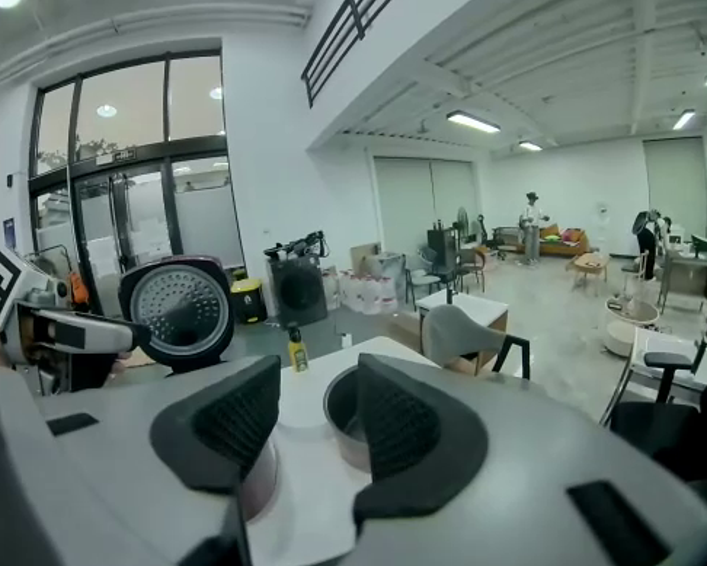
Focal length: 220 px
Tell me how far into the scene point (x=240, y=349) sits, measured from the camera. Answer in meters. Answer in JSON.

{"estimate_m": 2.20}

Tell me how far into the scene point (x=521, y=284) sits, measured from the camera. Answer in meters. Answer in JSON.

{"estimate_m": 3.42}

Tell me how far into the scene point (x=421, y=291) sits, measured from the camera. Answer in meters. Answer in JSON.

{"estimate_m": 3.75}

Tell me how far into the scene point (x=285, y=237) sits, measured from the camera. Answer in meters. Answer in JSON.

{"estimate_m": 3.06}

Tell me how far into the scene point (x=275, y=53) sits, measured from the camera. Answer in meters. Answer in JSON.

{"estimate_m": 2.20}

